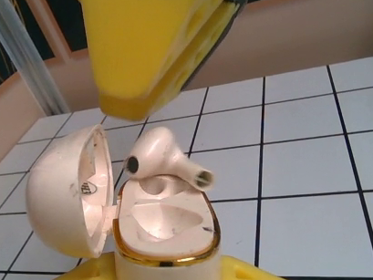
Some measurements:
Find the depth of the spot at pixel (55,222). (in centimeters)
Roughly 6.4 centimeters from the viewpoint.
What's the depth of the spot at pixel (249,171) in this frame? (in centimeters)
I'd say 44.9 centimeters.
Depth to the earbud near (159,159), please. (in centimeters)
Somewhere near 9.5 centimeters.
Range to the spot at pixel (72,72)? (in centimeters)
Estimated at 78.0 centimeters.
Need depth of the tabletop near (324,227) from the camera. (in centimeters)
35.2 centimeters from the camera.
